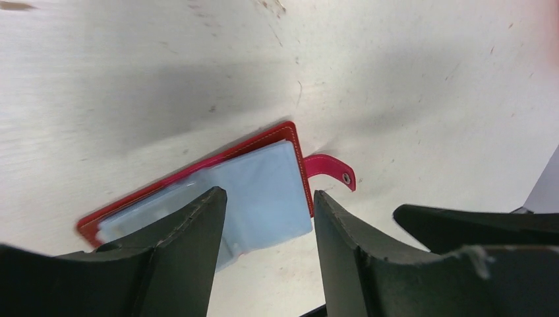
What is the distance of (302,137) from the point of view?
9.01 inches

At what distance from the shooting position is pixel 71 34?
0.134m

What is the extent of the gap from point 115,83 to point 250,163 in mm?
96

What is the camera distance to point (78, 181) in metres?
0.166

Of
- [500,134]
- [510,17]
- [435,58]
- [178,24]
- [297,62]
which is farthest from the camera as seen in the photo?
[500,134]

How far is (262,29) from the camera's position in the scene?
0.174 meters

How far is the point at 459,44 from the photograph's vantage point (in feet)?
0.864

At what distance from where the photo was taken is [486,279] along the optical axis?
1.20 inches

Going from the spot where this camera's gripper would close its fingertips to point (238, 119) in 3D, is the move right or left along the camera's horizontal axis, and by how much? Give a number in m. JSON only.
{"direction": "left", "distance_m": 0.022}

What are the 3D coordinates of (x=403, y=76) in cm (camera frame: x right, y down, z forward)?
(11.1, -7.6, 25.0)

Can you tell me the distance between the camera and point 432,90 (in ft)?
0.911

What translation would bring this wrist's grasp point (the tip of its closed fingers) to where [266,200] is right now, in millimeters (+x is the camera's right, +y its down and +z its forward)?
(-4, 14, 78)

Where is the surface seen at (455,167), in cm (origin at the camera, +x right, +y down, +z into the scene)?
(23.5, 0.7, 37.3)

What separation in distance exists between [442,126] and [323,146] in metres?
0.161

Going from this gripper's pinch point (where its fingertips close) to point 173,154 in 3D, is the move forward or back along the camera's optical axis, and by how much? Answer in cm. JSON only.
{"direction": "forward", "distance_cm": 3.7}

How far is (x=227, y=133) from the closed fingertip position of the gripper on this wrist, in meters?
0.067

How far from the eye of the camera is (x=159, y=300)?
0.230 feet

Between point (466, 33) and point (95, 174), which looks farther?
point (466, 33)

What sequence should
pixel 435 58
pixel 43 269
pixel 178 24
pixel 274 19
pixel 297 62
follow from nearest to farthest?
pixel 43 269 < pixel 178 24 < pixel 274 19 < pixel 297 62 < pixel 435 58

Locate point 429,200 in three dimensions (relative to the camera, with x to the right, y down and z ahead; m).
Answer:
(0.204, 0.051, 0.382)

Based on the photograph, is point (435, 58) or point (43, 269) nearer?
point (43, 269)

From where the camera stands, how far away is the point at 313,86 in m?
0.211

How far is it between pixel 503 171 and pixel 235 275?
0.452m

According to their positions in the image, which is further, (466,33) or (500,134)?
(500,134)

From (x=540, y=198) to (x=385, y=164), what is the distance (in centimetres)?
52.9

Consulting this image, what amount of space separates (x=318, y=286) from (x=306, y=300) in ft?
0.076
